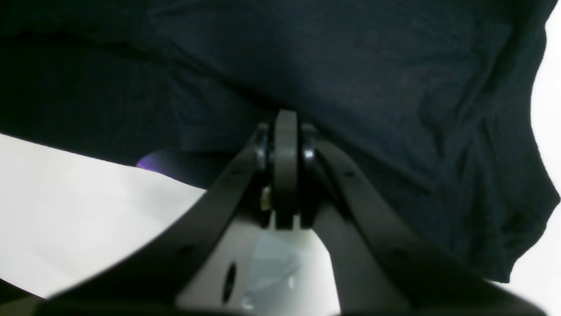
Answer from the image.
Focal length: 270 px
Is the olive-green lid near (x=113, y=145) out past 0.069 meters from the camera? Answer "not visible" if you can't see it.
not visible
